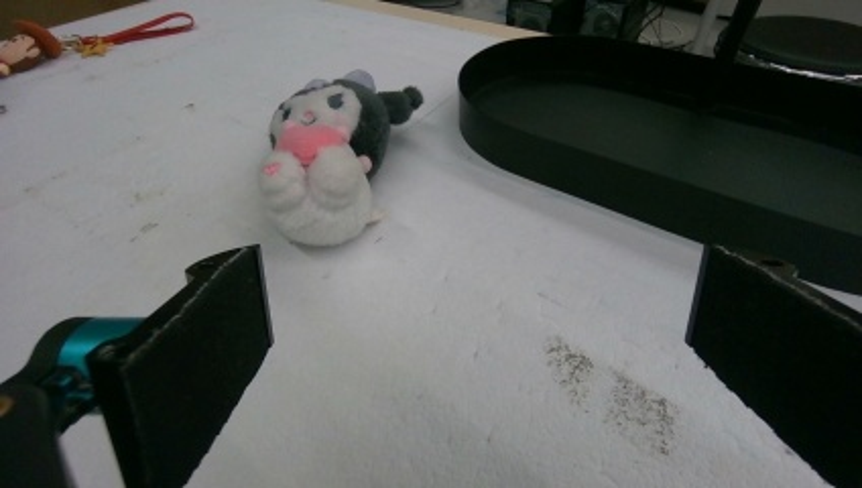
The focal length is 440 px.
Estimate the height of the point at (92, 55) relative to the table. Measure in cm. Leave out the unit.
0.0
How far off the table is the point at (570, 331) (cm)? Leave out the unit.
0.0
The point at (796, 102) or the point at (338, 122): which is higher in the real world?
point at (338, 122)
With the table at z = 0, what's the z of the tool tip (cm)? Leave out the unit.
7.3
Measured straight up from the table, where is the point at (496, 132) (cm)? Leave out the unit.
2.2
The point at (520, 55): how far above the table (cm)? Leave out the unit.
2.0
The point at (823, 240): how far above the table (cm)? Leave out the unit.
2.3
